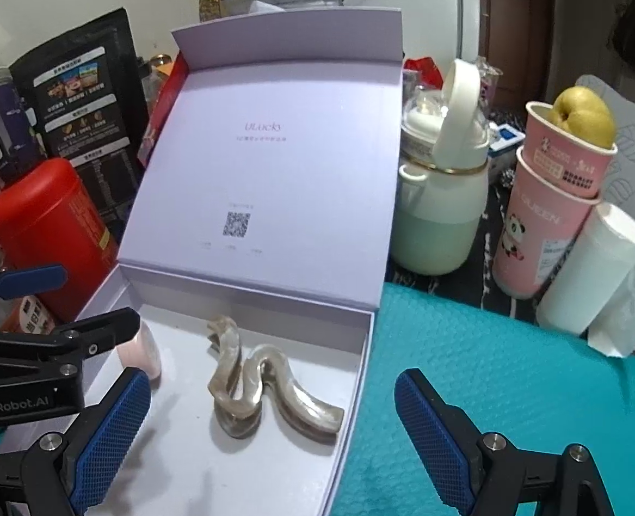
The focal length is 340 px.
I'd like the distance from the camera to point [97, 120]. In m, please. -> 0.263
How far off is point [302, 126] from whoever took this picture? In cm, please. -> 26.1
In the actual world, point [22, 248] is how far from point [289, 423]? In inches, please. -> 10.4
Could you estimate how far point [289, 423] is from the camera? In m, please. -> 0.216
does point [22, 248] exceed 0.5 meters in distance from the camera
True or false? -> False.
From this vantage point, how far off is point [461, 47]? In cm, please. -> 66.8
